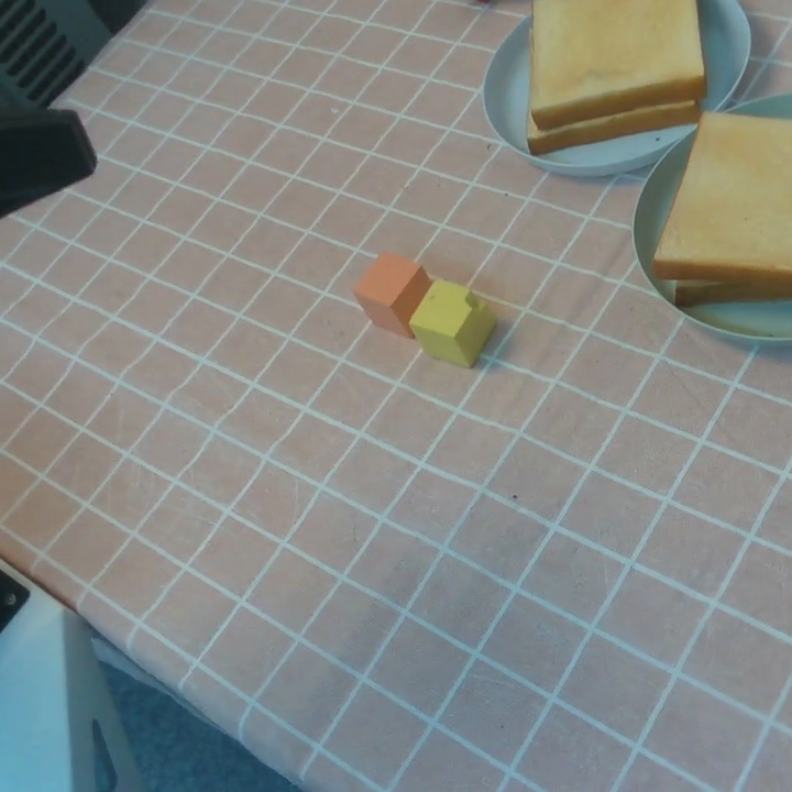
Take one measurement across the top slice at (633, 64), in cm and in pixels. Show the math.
Physical span ≈ 11.1 cm
Opposite edges: (531, 64), (703, 64)
Span in pixels = 703 - 531 = 172 px
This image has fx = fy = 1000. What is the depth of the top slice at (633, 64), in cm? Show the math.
Distance from the camera = focal length · physical span / span in pixels = 1000 · 11.1 / 172 = 64.5 cm
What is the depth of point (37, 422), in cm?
69.9
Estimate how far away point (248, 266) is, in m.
0.724
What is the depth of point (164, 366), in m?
0.694
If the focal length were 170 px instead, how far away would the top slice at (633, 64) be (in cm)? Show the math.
Distance from the camera = focal length · physical span / span in pixels = 170 · 11.1 / 172 = 11.0 cm
